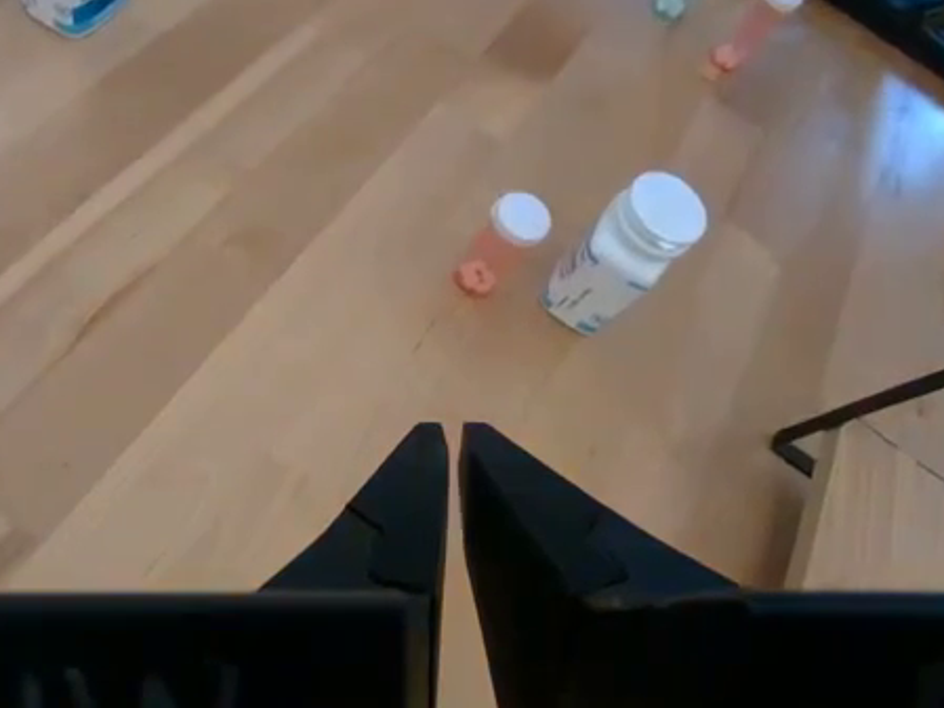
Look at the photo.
Input: How long is the white bottle at column 652, row 223 in reality, in inches? Reply in plain English.
Output: I make the white bottle at column 652, row 223 about 3.6 inches.
Input: How much is the width of the white bottle at column 652, row 223, in inches? Reply in plain English.
Output: Best guess: 1.5 inches.
Input: how far the orange bottle at column 516, row 230 from the white bottle at column 652, row 223
Answer in inches. Reply in plain English.
Output: Somewhere around 2.3 inches.
Input: Tell me the distance from the viewpoint to the white bottle at column 652, row 223. Answer in inches. Reply in plain English.
Output: Around 11.7 inches.
